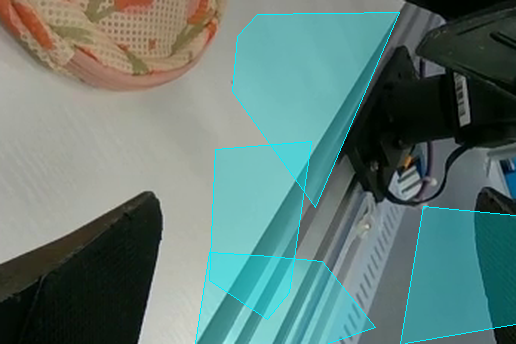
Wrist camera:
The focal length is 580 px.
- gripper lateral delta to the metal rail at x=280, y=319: Left: 2.3 cm.
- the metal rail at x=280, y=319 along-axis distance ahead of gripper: 6.8 cm.
